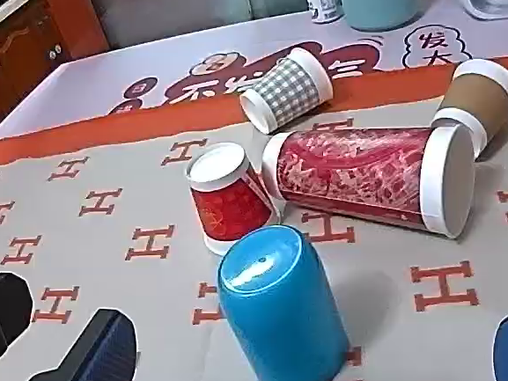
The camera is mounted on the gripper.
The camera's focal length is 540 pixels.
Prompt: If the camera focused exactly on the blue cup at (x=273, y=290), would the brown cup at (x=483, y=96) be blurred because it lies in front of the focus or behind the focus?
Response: Behind the focus.

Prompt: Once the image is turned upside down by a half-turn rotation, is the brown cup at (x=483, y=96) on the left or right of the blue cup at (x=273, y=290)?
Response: Left.

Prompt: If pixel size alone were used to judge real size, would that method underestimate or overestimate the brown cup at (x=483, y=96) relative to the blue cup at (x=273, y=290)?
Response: Underestimate.

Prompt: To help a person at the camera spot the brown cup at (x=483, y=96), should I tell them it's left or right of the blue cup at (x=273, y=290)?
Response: Right.

